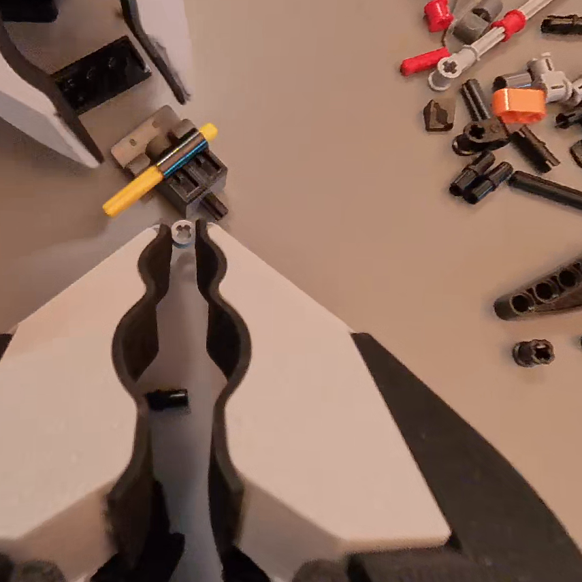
> What's the distance to the assembly at pixel (170, 169) from the camera position? A rough figure will do. Write numbers in words.
Fifteen centimetres.
> Now determine: the point at (16, 100) or the point at (401, 416), which is farther from the camera?
The point at (16, 100).
> What's the camera's distance to the point at (490, 97)? A rough figure will do. Write numbers in words.
Nineteen centimetres.
